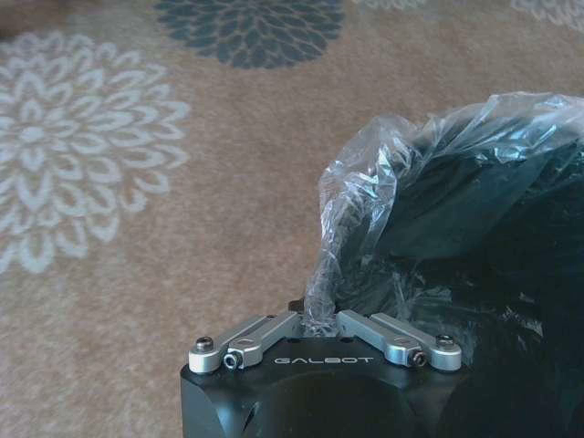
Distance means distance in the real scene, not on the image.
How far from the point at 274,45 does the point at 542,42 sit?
0.602 m

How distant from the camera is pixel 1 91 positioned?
551mm

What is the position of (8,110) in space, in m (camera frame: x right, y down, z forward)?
(-0.430, -0.172, 0.537)

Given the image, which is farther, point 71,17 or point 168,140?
point 71,17

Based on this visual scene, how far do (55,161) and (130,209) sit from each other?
138 millimetres

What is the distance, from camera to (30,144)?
0.517 metres

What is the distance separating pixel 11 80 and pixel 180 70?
259mm

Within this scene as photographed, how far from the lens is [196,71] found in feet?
2.040

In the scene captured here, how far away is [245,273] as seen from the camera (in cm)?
47.1

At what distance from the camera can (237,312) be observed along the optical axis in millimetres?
448

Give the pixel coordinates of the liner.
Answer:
[365, 192]

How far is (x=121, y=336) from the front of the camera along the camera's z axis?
0.418 m

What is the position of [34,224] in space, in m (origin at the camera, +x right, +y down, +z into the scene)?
(-0.338, 0.001, 0.464)

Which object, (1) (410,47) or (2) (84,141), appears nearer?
(2) (84,141)

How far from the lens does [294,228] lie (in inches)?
20.06

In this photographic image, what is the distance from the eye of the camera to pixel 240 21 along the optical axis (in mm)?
696

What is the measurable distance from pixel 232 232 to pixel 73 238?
204 millimetres
